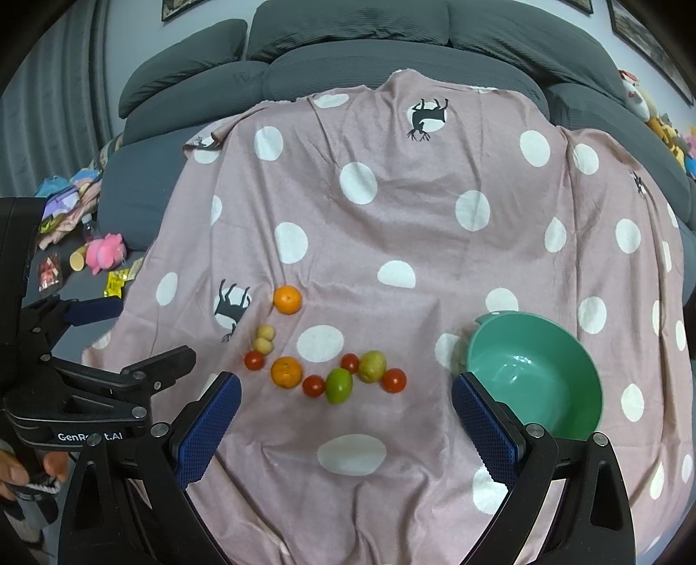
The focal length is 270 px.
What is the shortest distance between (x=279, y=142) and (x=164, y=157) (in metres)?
0.394

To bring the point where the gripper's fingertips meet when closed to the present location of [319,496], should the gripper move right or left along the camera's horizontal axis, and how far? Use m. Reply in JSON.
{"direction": "left", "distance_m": 0.029}

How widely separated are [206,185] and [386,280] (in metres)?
0.418

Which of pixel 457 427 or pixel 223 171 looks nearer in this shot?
pixel 457 427

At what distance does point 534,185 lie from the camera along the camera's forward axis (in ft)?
1.173

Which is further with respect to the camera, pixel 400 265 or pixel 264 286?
pixel 400 265

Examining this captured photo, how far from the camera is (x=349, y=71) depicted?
44.0cm

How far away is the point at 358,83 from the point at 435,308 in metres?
0.500

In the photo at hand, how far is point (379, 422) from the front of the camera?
0.289 meters

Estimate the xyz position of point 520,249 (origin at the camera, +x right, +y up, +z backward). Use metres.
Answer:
(0.331, 0.093, -0.427)

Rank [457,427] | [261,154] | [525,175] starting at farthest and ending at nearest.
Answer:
[261,154]
[525,175]
[457,427]

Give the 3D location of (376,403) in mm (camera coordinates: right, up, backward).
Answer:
(37, -130, -310)

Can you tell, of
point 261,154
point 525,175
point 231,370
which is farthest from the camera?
point 261,154

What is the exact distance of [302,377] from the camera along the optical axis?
336mm

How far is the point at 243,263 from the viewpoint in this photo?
1.426 feet

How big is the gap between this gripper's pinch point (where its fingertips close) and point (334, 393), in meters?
0.192

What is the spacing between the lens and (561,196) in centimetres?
37.9

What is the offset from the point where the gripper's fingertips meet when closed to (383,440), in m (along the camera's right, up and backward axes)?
(0.039, -0.119, -0.133)

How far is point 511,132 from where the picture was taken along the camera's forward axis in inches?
13.01

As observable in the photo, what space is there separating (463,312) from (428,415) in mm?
206

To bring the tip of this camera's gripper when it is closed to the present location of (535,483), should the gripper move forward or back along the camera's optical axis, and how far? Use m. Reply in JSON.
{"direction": "back", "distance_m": 0.087}

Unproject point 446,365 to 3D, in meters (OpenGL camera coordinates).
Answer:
(0.125, -0.085, -0.311)

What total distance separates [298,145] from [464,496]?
1.868 feet

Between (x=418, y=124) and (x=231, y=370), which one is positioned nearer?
(x=231, y=370)

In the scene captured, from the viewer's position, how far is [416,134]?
37.5cm

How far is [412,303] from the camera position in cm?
41.5

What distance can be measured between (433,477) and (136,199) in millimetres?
865
